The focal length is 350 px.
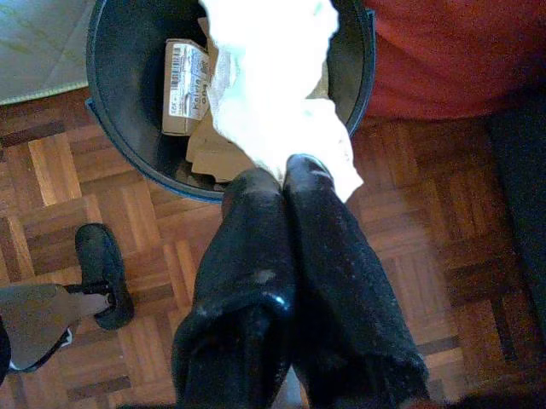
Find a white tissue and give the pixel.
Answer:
(273,77)

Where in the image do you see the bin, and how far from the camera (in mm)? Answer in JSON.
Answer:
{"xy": [112, 95], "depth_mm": 375}

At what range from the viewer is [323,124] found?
11.2 cm

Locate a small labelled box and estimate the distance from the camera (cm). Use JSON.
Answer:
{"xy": [185, 85], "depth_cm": 46.8}

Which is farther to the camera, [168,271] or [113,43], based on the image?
[168,271]

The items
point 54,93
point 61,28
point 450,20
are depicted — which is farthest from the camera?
point 54,93

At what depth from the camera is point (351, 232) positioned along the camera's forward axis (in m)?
0.06

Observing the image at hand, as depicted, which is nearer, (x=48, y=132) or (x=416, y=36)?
(x=416, y=36)

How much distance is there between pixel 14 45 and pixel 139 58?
0.19 metres

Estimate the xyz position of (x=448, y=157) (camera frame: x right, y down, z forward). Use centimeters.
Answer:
(32.5, -8.2, 62.4)

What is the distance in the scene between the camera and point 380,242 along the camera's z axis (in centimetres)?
63.4

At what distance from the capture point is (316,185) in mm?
73

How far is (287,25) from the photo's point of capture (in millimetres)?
107

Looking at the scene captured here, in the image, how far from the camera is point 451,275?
25.12 inches

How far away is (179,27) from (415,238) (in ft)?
1.72

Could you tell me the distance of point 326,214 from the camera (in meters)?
0.07

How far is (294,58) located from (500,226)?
68.0 centimetres

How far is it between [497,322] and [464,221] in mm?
202

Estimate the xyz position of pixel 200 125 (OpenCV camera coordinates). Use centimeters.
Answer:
(-9.7, -10.5, 47.2)

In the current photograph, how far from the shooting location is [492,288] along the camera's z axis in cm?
63.8
